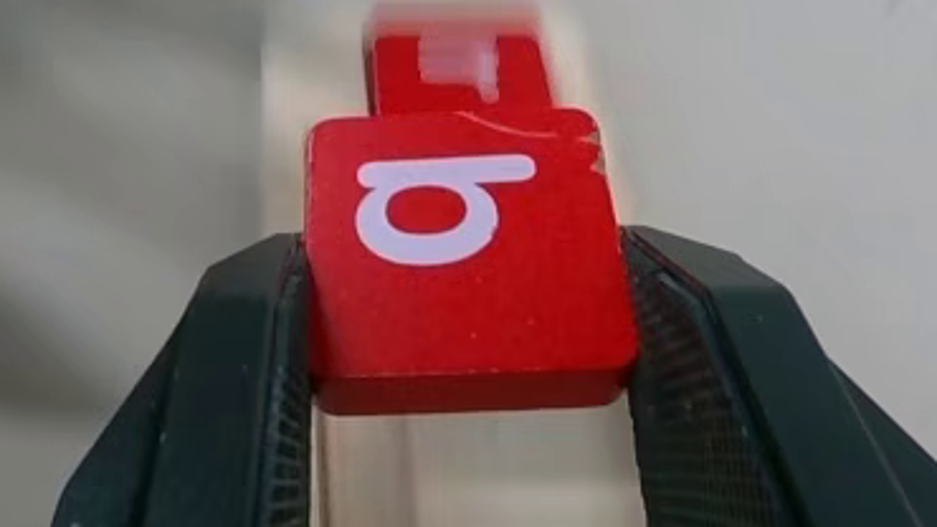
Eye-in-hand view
The width across the red block @ (459, 226) works out to 29 millimeters.
The red block @ (459, 226) is at a depth of 96 millimeters.
